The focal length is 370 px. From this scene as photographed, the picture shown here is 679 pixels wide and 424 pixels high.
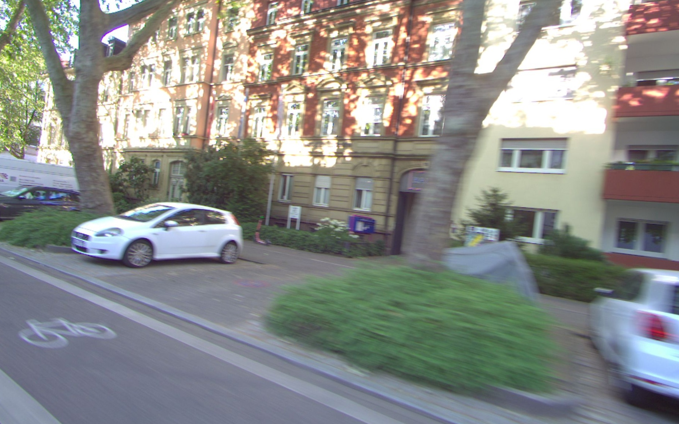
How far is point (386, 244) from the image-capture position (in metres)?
17.3

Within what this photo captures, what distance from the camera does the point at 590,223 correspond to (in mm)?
13580

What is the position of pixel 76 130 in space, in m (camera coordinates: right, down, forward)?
(-7.16, -2.13, 9.94)

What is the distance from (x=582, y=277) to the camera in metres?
10.5

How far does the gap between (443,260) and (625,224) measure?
16670 mm

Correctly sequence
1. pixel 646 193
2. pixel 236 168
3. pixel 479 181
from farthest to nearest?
1. pixel 236 168
2. pixel 479 181
3. pixel 646 193

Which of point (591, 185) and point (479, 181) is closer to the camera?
point (591, 185)

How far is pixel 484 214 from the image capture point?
1544cm

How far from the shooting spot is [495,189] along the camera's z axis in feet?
44.0

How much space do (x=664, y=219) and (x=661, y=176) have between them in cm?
234

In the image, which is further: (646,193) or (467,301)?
(646,193)

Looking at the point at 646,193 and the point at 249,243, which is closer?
the point at 646,193

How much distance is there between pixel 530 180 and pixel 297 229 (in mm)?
10650

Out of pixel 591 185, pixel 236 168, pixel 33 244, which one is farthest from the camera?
pixel 236 168

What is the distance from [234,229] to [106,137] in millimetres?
28341

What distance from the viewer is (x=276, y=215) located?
20.8 metres

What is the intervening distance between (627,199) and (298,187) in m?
14.3

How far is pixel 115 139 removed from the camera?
30487mm

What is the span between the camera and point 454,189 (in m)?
5.45

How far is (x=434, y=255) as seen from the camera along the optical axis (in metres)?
5.57

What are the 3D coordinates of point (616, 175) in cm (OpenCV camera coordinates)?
(953, -119, 1272)

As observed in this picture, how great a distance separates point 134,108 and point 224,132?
828 cm

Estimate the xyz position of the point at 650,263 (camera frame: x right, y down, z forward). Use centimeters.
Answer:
(1066, 170, 1259)
